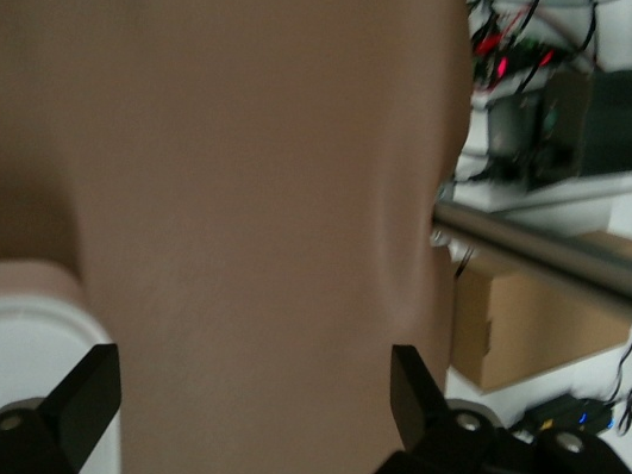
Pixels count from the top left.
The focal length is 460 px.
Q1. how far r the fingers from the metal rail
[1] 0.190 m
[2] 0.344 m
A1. 2

